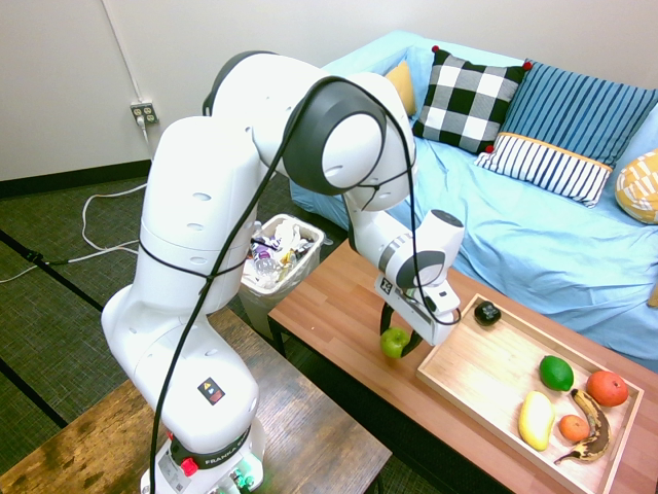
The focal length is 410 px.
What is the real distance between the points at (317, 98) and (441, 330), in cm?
58.7
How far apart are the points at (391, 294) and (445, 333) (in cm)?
14.7
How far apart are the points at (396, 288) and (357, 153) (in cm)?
57.0
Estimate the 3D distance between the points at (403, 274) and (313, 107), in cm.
41.7
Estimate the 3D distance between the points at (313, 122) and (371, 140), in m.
0.06
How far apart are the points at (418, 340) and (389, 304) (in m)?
0.10
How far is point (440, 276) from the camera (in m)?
0.80
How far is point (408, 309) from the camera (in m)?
0.87
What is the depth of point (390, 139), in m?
0.48
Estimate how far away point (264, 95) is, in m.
0.39
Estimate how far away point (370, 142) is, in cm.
37.5
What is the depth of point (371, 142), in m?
0.38
